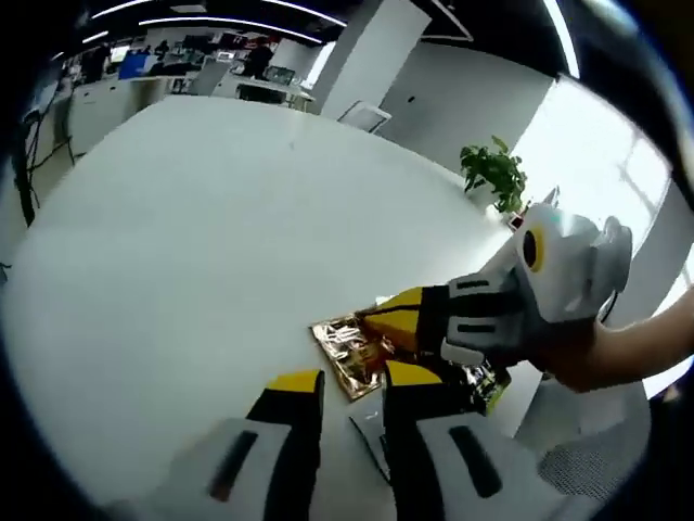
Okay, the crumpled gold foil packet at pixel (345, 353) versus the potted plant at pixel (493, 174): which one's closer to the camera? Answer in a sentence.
Of the two, the crumpled gold foil packet at pixel (345, 353) and the potted plant at pixel (493, 174), the one nearest the camera is the crumpled gold foil packet.
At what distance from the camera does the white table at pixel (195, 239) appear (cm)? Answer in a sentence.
The camera sees the white table at pixel (195, 239) at a depth of 17.4 centimeters.
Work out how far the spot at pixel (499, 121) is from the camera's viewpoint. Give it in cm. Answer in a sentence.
The spot at pixel (499, 121) appears at a camera distance of 187.2 centimeters.
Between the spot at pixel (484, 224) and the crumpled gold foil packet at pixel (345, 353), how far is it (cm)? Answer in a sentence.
Going straight from the crumpled gold foil packet at pixel (345, 353) to the spot at pixel (484, 224) covers 72.8 centimeters.
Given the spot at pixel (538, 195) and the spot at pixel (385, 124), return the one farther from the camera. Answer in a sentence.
Between the spot at pixel (538, 195) and the spot at pixel (385, 124), the one lying at greater depth is the spot at pixel (385, 124).
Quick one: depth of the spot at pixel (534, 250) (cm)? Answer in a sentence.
The spot at pixel (534, 250) lies at roughly 10.2 centimeters from the camera.
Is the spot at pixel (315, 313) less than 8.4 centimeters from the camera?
no
